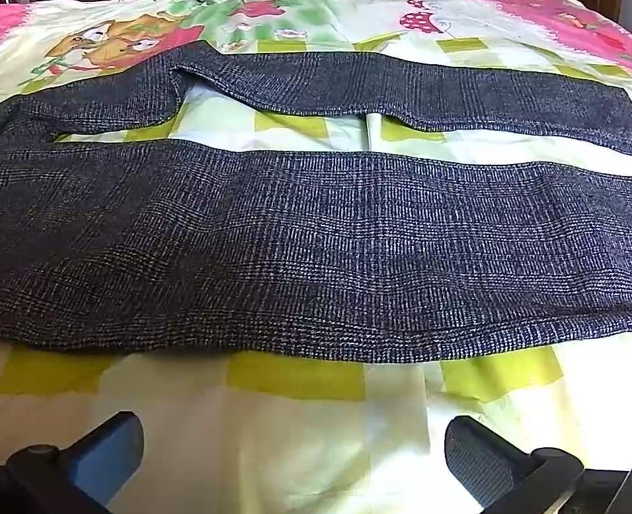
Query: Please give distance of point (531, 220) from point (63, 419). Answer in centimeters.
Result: I get 26.5 cm.
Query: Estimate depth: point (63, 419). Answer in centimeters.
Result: Point (63, 419) sits about 16.6 cm away.
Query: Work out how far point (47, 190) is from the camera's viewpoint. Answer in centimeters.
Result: The camera is 28.3 cm from point (47, 190).
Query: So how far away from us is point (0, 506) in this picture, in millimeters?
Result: It's about 67 mm away.
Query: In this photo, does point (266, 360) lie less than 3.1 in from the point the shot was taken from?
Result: no
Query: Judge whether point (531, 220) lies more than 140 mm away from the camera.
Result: yes
